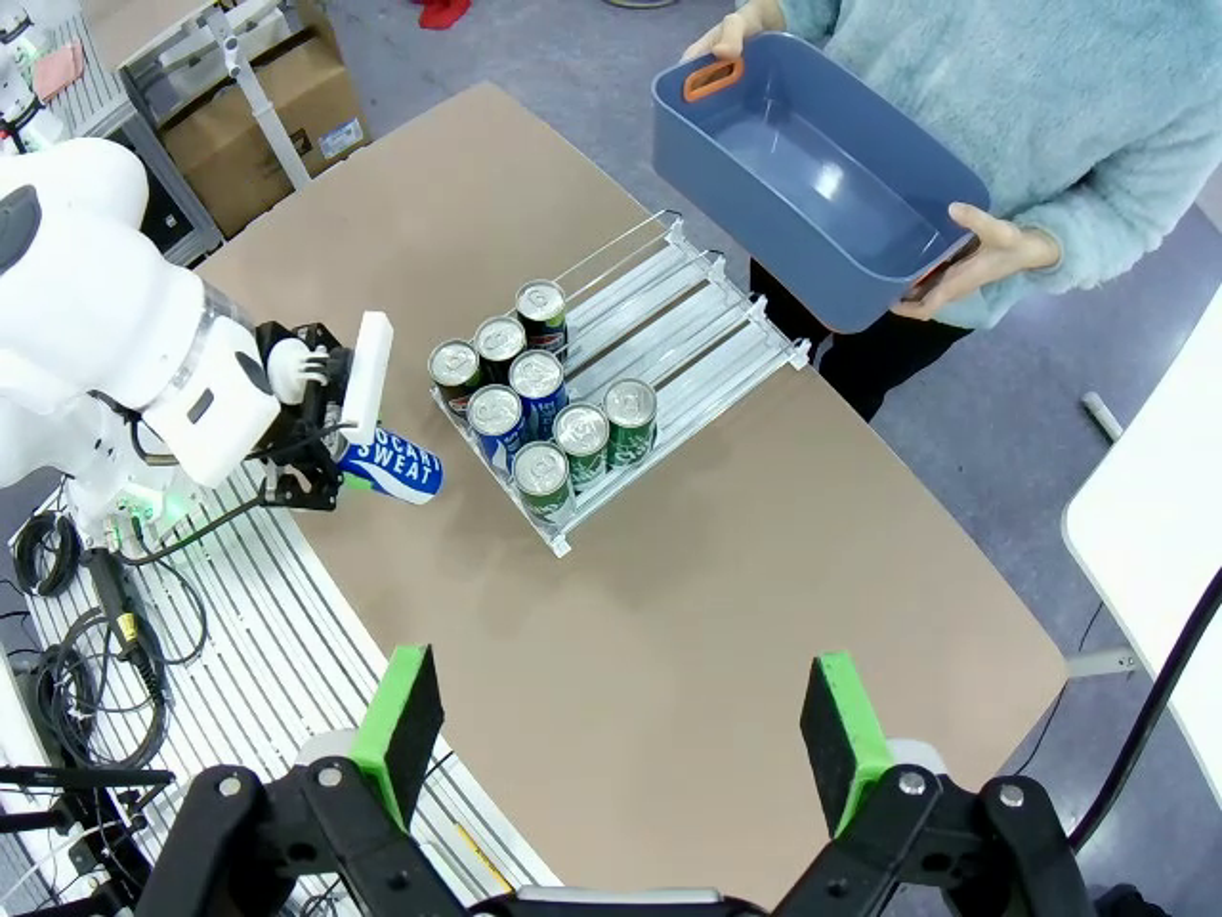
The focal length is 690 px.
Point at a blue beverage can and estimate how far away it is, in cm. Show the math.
Location: (392, 467)
Edge pixels: (383, 492), (401, 438)
Span in pixels = √((401 - 383)² + (492 - 438)²) = 57 px
Real span ≈ 4.8 cm
Depth = focal length × real span / span in pixels = 690 × 4.8 / 57 = 58.1 cm
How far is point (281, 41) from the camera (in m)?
1.648
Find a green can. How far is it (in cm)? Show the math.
Location: (541, 467)
Edge pixels: (514, 482), (569, 482)
Span in pixels = 569 - 514 = 55 px
Real span ≈ 5.0 cm
Depth = focal length × real span / span in pixels = 690 × 5.0 / 55 = 62.7 cm
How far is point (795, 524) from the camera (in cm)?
74.1
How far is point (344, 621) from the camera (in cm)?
84.1
